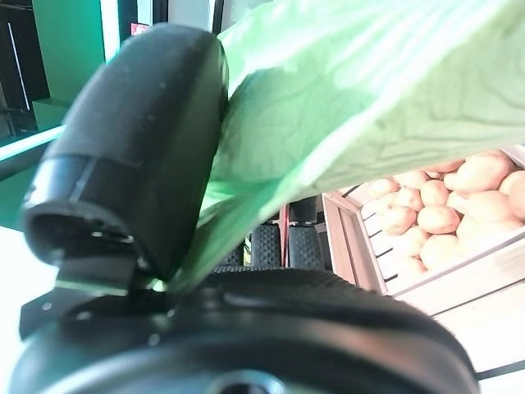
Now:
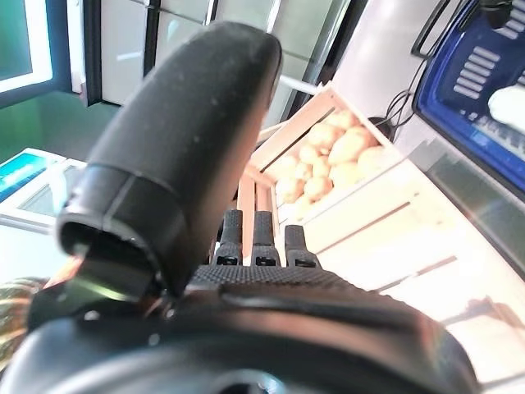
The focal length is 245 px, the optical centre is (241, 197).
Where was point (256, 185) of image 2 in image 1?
[339, 210]
